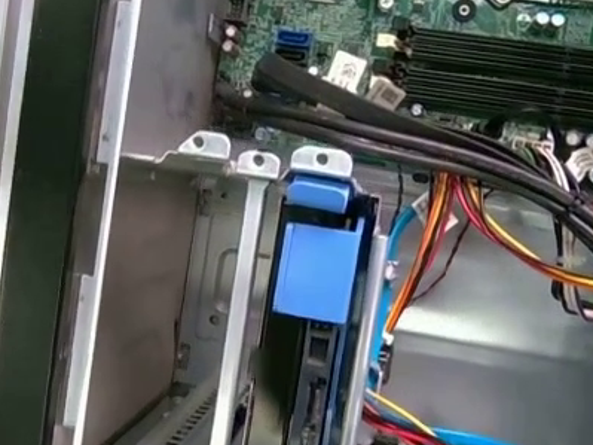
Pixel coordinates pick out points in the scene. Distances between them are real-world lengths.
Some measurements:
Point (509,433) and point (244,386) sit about 20.0 centimetres from each other.
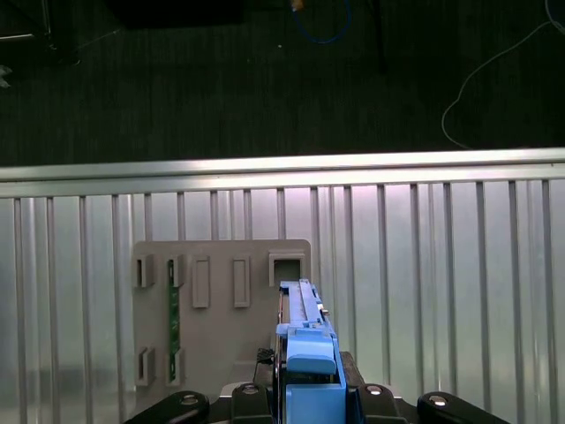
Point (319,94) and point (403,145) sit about 35.9 centimetres from each other.
